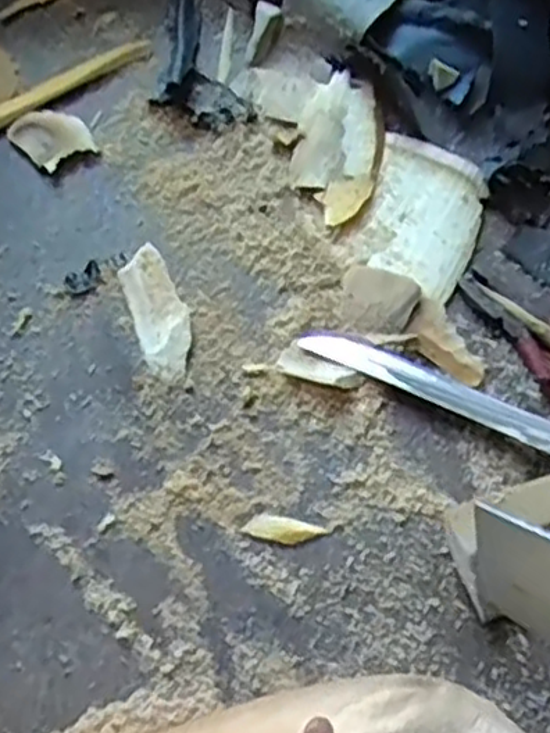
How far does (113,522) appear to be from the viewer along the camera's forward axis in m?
0.60

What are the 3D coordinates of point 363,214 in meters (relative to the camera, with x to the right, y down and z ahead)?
(0.076, -0.129, 0.702)

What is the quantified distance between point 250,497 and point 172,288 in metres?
0.19

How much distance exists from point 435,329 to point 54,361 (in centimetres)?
30.0

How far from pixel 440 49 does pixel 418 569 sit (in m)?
0.46

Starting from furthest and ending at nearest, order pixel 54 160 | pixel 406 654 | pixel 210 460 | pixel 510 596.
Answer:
pixel 54 160, pixel 210 460, pixel 406 654, pixel 510 596

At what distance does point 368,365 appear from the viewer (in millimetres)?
625

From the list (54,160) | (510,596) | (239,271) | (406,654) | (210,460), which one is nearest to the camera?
(510,596)

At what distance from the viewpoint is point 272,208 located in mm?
720

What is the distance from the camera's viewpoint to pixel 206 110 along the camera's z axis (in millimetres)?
770

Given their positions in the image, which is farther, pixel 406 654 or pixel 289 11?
pixel 289 11

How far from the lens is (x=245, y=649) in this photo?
0.55 m

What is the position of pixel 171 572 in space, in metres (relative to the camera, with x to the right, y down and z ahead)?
(-0.069, 0.140, 0.577)

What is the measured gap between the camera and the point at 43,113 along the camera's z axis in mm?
800

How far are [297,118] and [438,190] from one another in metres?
0.15

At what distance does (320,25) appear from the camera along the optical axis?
0.78m

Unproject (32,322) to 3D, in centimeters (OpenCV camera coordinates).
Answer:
(-19.5, -3.6, 69.2)

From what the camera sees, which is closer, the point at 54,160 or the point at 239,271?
the point at 239,271

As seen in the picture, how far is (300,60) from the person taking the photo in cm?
79.5

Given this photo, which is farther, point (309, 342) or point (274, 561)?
point (309, 342)

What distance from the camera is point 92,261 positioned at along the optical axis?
71.2cm

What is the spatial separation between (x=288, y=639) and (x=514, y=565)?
0.536ft

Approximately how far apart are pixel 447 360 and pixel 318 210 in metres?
0.18
